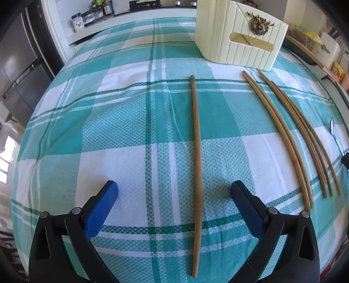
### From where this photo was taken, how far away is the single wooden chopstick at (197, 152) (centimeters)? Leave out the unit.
12.0

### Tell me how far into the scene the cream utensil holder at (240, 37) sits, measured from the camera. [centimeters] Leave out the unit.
14.2

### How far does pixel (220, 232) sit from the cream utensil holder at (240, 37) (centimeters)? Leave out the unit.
25.7

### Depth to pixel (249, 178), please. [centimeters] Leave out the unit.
10.8

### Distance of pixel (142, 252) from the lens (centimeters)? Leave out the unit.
8.1

